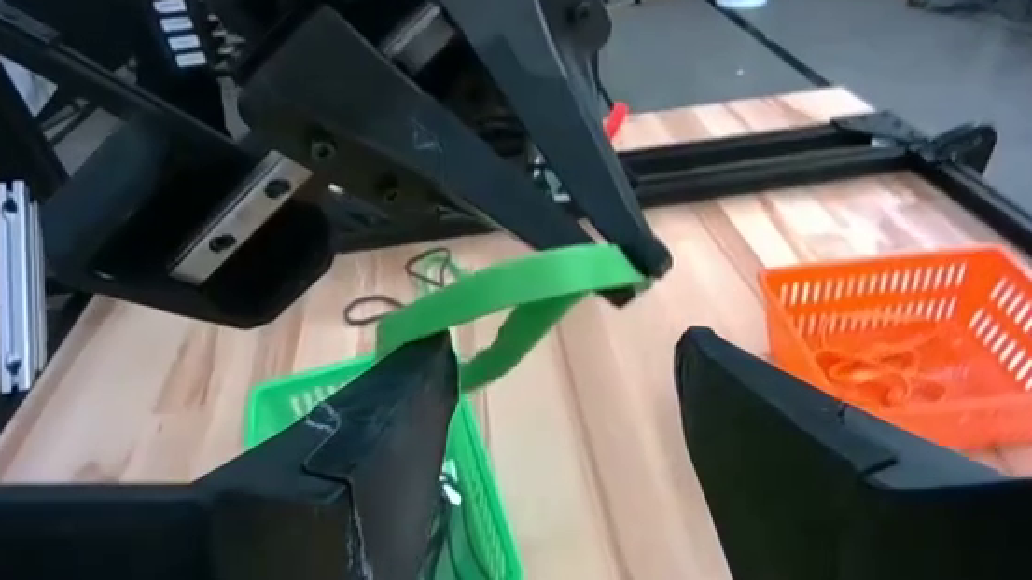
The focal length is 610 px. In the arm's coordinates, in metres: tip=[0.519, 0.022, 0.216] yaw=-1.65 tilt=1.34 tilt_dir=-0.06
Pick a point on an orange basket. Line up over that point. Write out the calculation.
Orange basket: pixel (928, 334)
Where the gripper would land: (576, 356)
Offset right in the picture: about 0.232 m
Offset up in the picture: about 0.210 m
Picture right, in the arm's axes = (cos(yaw), sin(yaw)) = (cos(-1.65), sin(-1.65)) = (-0.079, -0.997)
Picture up, in the arm's axes = (-sin(yaw), cos(yaw)) = (0.997, -0.079)
Move = offset right * picture right + offset up * picture up = 0.232 * (-0.079, -0.997) + 0.210 * (0.997, -0.079) = (0.191, -0.248) m
Goal = tip + move = (0.519, 0.022) + (0.191, -0.248) = (0.710, -0.226) m
Length of the move = sqrt(0.191^2 + (-0.248)^2) = 0.313 m
Already lined up (within 0.02 m)? 0.313 >= 0.02, so no
